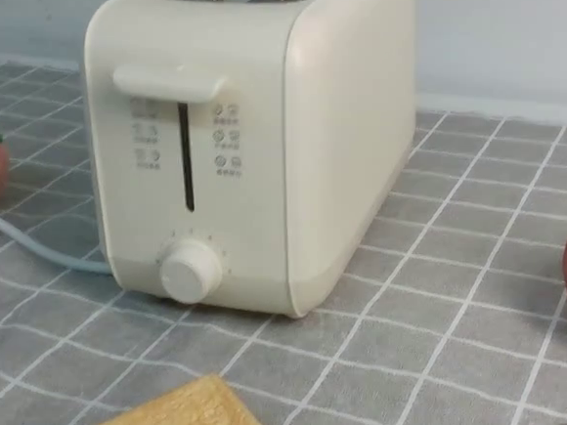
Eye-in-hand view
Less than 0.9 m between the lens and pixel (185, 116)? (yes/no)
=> yes
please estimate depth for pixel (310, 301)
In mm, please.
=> 459
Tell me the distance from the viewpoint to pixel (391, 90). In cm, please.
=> 53.8
